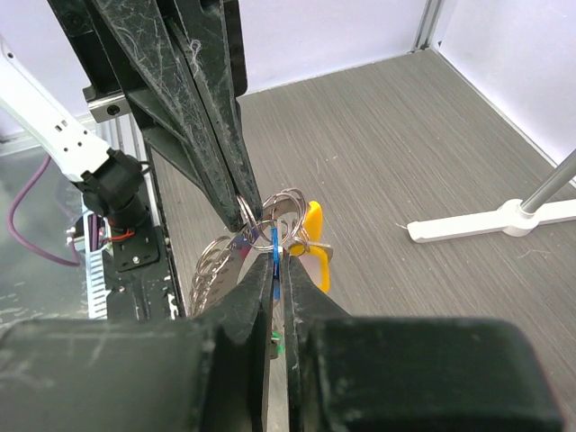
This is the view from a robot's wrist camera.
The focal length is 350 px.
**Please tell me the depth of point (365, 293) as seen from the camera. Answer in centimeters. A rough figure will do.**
53 centimeters

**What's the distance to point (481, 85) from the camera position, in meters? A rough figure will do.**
0.77 meters

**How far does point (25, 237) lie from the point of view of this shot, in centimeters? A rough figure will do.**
60 centimeters

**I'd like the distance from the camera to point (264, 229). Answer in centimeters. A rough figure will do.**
15 centimeters

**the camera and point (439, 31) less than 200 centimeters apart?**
yes

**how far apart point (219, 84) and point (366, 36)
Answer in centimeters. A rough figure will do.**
84 centimeters

